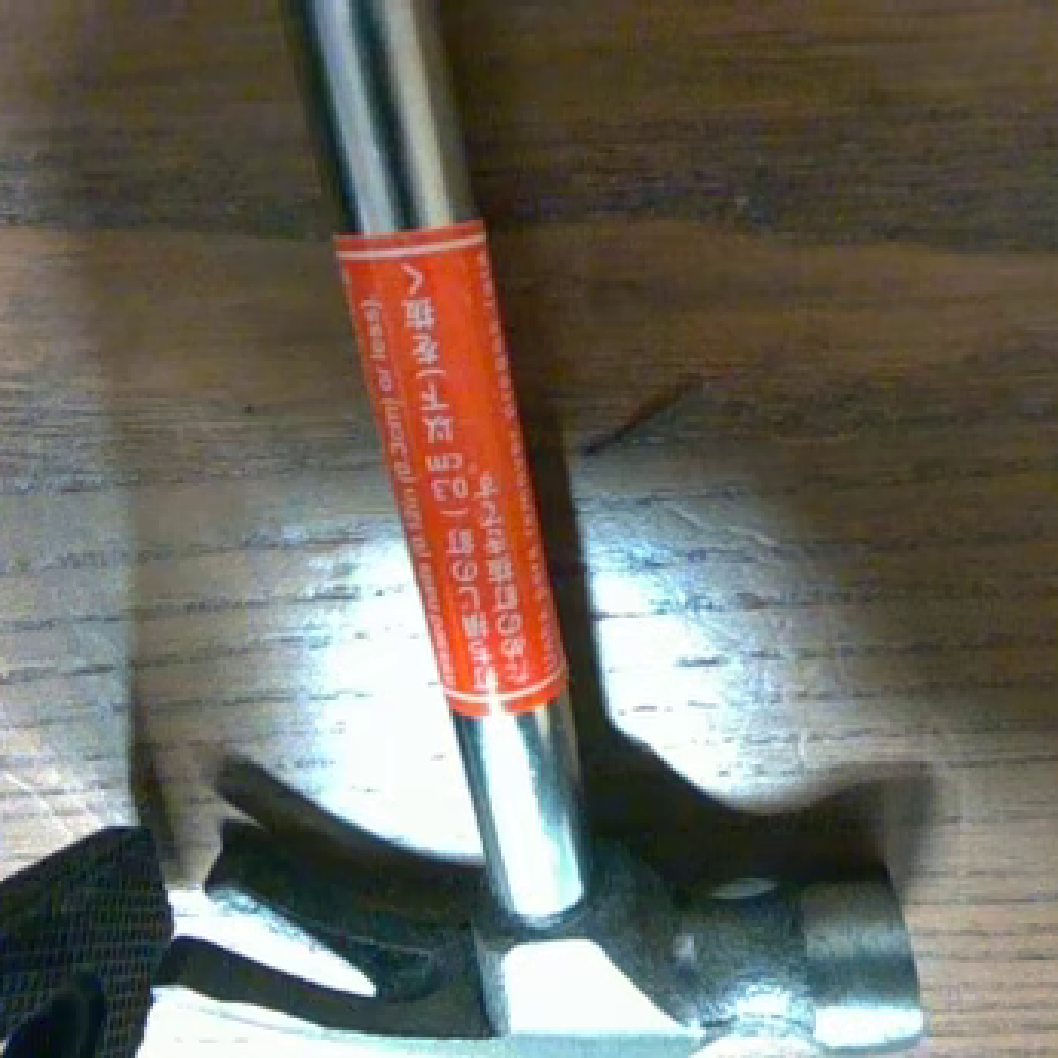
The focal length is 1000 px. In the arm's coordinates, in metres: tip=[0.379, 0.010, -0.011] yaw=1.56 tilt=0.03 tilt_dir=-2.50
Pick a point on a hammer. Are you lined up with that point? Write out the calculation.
Hammer: pixel (594, 967)
Going straight down, the gripper lands at: (628, 910)
Offset right in the image ≈ -0.002 m
Offset up in the image ≈ 0.003 m
Image right, in the arm's axes = (cos(yaw), sin(yaw)) = (cos(1.56), sin(1.56)) = (0.011, 1.000)
Image up, in the arm's axes = (-sin(yaw), cos(yaw)) = (-1.000, 0.011)
Move = offset right × image right + offset up × image up = -0.002 × (0.011, 1.000) + 0.003 × (-1.000, 0.011) = (-0.003, -0.002) m
Target = tip + move = (0.379, 0.010) + (-0.003, -0.002) = (0.376, 0.008) m
Length of the move = √((-0.003)² + (-0.002)²) = 0.004 m
Lined up (within 0.02 m)? 0.004 < 0.02, so yes
